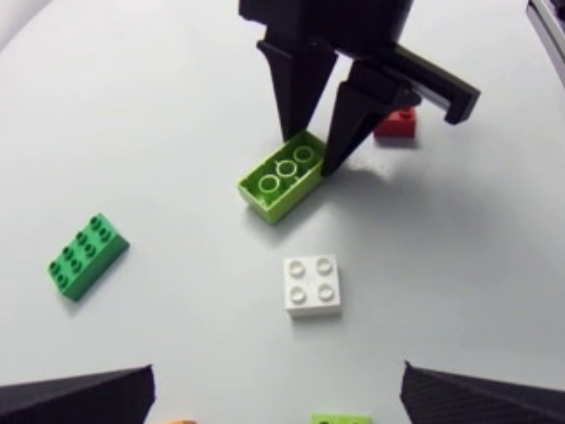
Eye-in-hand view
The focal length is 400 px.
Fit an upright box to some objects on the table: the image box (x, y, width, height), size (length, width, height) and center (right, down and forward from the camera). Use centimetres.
white toy brick: [284, 255, 58, 63]; [3.3, 3.0, 2.2]; [1.9, 4.5, 22.9] cm

